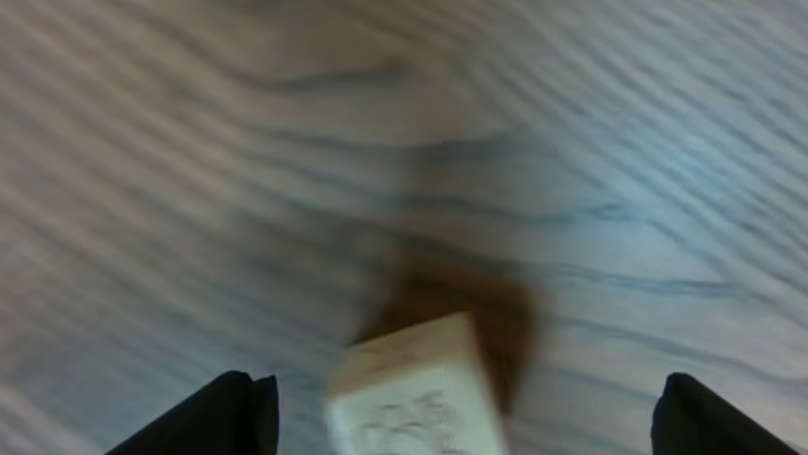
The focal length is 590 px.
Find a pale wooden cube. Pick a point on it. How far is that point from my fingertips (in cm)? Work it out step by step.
Where the fingertips would meet: pixel (438, 409), depth ≈ 9.5 cm
Pale wooden cube: pixel (412, 414), depth ≈ 11.0 cm
Forward = object depth − fingertip depth = 11.0 − 9.5 = 1.5 cm
Right of the fingertips ≈ -0.5 cm
Down from the fingertips ≈ 0.6 cm
Straight-line distance = √(forward² + right² + down²) = √(1.5² + (-0.5)² + 0.6²) = 1.7 cm
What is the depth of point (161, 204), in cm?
13.9
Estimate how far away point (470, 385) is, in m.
0.110
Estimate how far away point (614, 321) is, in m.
0.140
